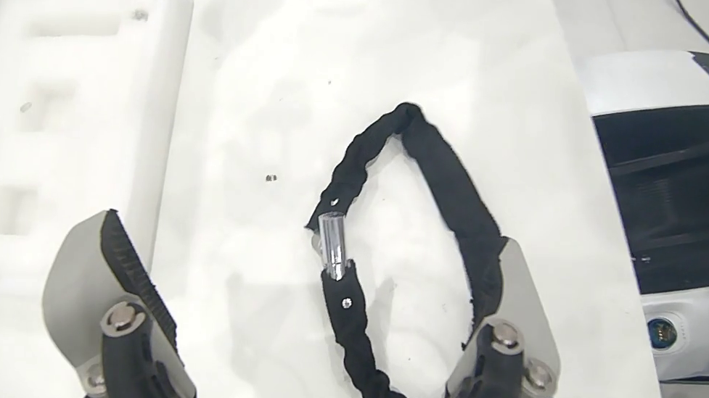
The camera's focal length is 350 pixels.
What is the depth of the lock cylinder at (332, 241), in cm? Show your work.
Real size: about 5.0 cm
Endpoints: (330, 212), (335, 280)
Apparent size = sqrt((335 - 330)^2 + (280 - 212)^2) = 68 px
Distance from the camera = focal length * real size / apparent size = 350 * 5.0 / 68 = 25.7 cm
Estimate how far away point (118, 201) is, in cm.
25.3
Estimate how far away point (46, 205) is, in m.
0.265
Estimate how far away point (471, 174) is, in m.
0.294
